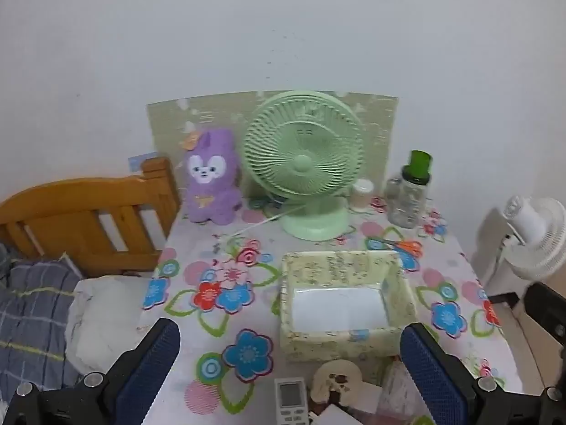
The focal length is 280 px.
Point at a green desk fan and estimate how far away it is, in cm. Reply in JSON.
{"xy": [301, 149], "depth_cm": 43.3}
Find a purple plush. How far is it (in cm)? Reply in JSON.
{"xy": [212, 163], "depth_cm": 59.6}
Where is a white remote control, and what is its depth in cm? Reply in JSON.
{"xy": [293, 422], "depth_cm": 33.2}
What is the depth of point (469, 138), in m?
0.629
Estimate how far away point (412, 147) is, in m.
0.659
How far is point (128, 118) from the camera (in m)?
0.565
